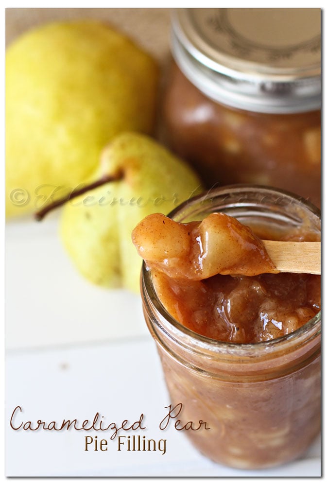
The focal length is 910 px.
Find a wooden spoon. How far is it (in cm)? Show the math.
Pixel: (295, 256)
Opposite edges: (266, 249), (319, 261)
Apparent size = √((319 - 266)² + (261 - 249)²) = 54 px
Physical size ≈ 1.8 cm
Distance from the camera = focal length · physical size / apparent size = 910 · 1.8 / 54 = 30.3 cm
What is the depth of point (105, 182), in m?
0.373
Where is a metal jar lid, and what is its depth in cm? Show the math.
Pixel: (251, 56)
Opposite edges: (173, 37), (320, 71)
Apparent size = √((320 - 173)² + (71 - 37)²) = 151 px
Physical size ≈ 6.3 cm
Distance from the camera = focal length · physical size / apparent size = 910 · 6.3 / 151 = 38.0 cm
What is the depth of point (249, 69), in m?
0.370
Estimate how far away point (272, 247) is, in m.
0.299
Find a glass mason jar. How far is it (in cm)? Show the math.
Pixel: (236, 373)
Opposite edges: (236, 184), (248, 466)
Apparent size = √((248 - 236)² + (466 - 184)²) = 282 px
Physical size ≈ 9.8 cm
Distance from the camera = focal length · physical size / apparent size = 910 · 9.8 / 282 = 31.6 cm
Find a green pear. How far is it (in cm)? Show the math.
Pixel: (69, 104)
Opposite edges: (7, 214), (114, 31)
Apparent size = √((114 - 7)² + (214 - 31)²) = 212 px
Physical size ≈ 9.5 cm
Distance from the camera = focal length · physical size / apparent size = 910 · 9.5 / 212 = 40.8 cm
